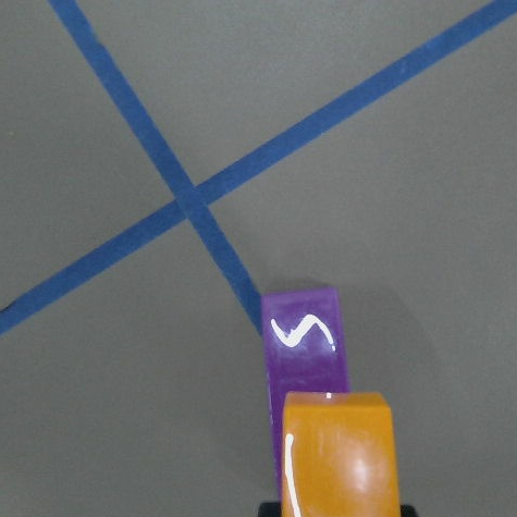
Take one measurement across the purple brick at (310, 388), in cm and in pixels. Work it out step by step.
Actual span ~ 3.0 cm
Endpoints: (269, 392), (348, 385)
Apparent span = sqrt((348 - 269)**2 + (392 - 385)**2) = 79 px
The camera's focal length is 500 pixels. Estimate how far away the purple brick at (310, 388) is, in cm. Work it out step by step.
Distance from the camera = focal length * actual span / apparent span = 500 * 3.0 / 79 = 19.0 cm
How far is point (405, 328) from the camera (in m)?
0.217
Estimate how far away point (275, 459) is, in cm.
19.6
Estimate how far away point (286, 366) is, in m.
0.191
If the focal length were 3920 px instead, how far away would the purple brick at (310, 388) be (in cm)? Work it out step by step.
Distance from the camera = focal length * actual span / apparent span = 3920 * 3.0 / 79 = 148.9 cm
